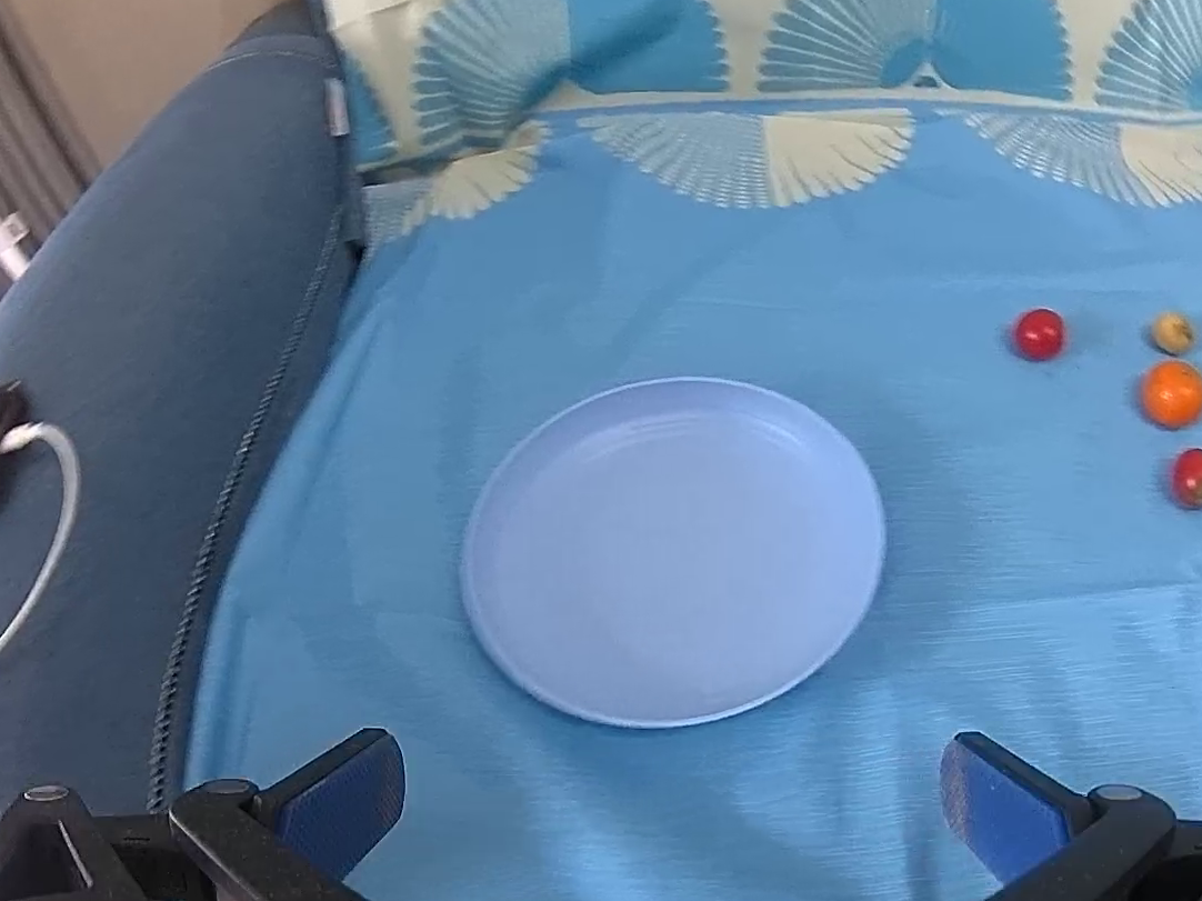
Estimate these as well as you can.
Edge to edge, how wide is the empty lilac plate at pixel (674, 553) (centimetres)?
19.8 cm
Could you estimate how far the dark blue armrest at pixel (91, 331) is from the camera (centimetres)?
35.1 cm
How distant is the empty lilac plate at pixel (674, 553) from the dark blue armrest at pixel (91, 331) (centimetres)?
33.7 cm
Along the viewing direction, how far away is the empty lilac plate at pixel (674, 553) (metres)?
0.398 m
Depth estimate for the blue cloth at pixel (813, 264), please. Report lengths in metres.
0.509 m
